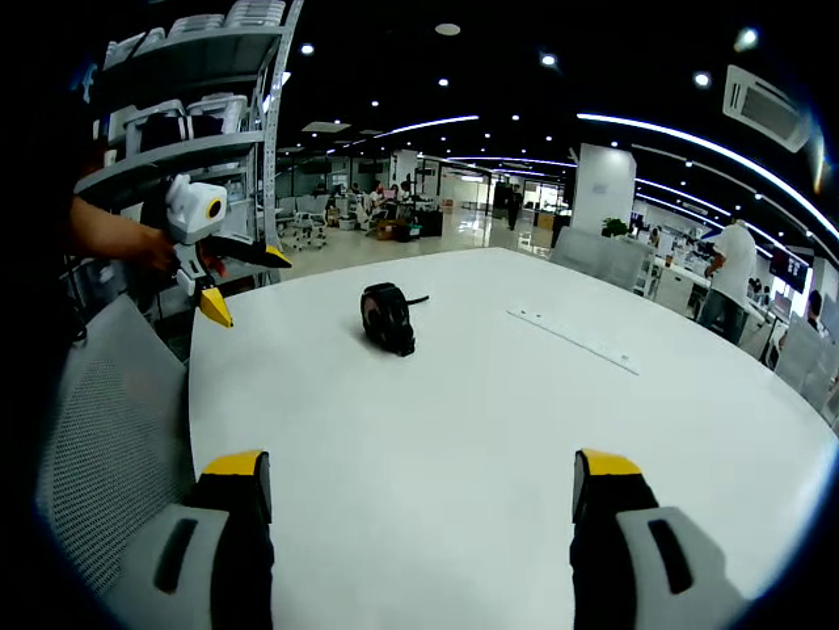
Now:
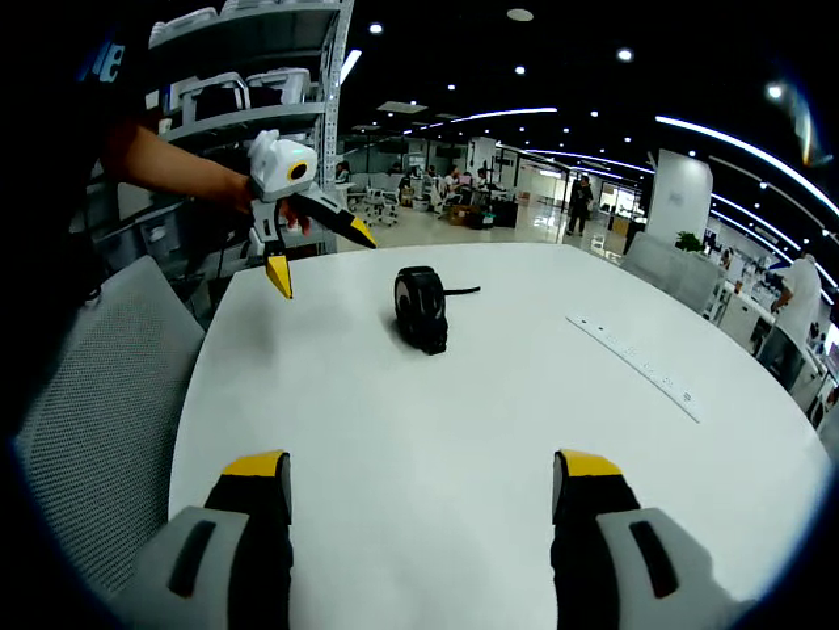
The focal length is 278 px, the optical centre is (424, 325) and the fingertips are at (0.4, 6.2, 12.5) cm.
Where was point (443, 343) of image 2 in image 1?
[412, 347]
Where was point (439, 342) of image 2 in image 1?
[409, 346]
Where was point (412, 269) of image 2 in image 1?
[377, 286]
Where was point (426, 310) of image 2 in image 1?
[395, 319]
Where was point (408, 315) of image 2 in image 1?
[378, 326]
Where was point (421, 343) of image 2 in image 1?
[394, 349]
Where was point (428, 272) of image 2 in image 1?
[391, 287]
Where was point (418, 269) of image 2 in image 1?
[382, 286]
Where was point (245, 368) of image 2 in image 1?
[227, 389]
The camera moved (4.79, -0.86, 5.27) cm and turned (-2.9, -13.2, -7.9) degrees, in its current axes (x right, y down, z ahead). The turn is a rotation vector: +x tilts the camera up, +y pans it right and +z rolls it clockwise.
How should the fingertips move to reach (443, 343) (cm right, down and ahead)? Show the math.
In image 1: (412, 347)
Lens distortion: small
With the camera's turn undone = (412, 347) rotated by (2.9, 13.2, 7.9) degrees = (474, 336)
Parallax in x = 474 - 443 = 31 px
Pixels from centre = 474 - 424 = 50 px
Depth = (focal length · move right - pixels from centre · move ahead) / parallax = (278 · 4.79 - 50 · 5.27) / 31 = (1331.62 - 263.5) / 31 = 1068.12 / 31 = 34.5 cm
Right of the camera = (x - centre x) · depth / focal length = (443 - 424) · 34.5 / 278 = 2.4 cm
Down from the camera = (y - centre y) · depth / focal length = (343 - 325) · 34.5 / 278 = 2.2 cm
Offset = (right, down, depth) - fingertips = (2.4, 2.2, 34.5) - (0.4, 6.2, 12.5) = (2.0, -4.0, 22.0) cm
Between the fingers? no
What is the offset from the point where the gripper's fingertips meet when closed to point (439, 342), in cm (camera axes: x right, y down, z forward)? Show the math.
In image 1: (409, 346)
Lens distortion: small
With the camera's turn undone = (409, 346) rotated by (2.9, 13.2, 7.9) degrees = (472, 334)
Parallax in x = 472 - 439 = 33 px
Pixels from centre = 472 - 424 = 48 px
Depth = (focal length · move right - pixels from centre · move ahead) / parallax = (278 · 4.79 - 48 · 5.27) / 33 = (1331.62 - 252.96) / 33 = 1078.66 / 33 = 32.7 cm
Right of the camera = (x - centre x) · depth / focal length = (439 - 424) · 32.7 / 278 = 1.8 cm
Down from the camera = (y - centre y) · depth / focal length = (342 - 325) · 32.7 / 278 = 2.0 cm
Offset = (right, down, depth) - fingertips = (1.8, 2.0, 32.7) - (0.4, 6.2, 12.5) = (1.4, -4.2, 20.2) cm
Between the fingers? no
